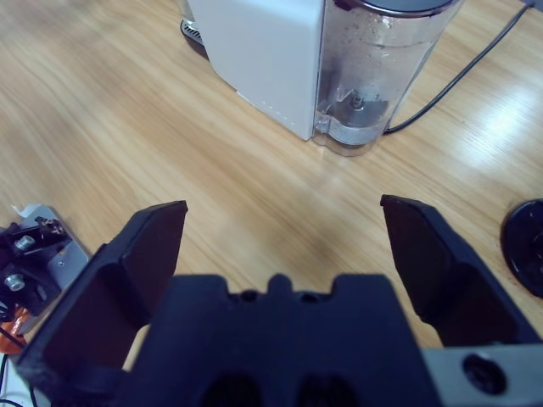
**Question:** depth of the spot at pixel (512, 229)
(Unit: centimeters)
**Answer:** approx. 26 cm

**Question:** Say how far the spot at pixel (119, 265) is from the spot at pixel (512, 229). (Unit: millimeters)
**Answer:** approx. 343 mm

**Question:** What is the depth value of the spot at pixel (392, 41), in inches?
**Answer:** approx. 6 in

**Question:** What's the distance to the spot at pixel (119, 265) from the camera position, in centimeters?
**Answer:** approx. 7 cm

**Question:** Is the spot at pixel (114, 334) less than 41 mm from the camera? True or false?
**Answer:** false

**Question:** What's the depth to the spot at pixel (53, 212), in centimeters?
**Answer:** approx. 30 cm

